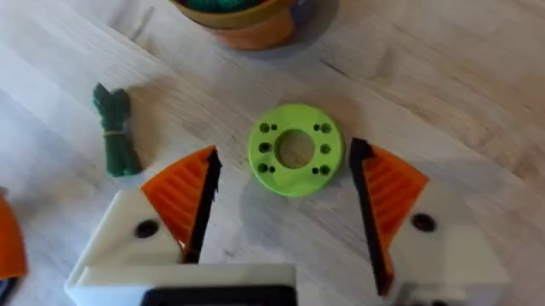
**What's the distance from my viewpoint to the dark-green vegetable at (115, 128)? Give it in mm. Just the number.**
337

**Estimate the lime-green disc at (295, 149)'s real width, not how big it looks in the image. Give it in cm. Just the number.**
9.0

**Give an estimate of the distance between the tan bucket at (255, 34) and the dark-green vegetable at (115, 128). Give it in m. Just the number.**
0.183

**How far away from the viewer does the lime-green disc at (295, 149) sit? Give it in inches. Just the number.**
12.5

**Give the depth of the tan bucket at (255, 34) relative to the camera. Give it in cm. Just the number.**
28.6

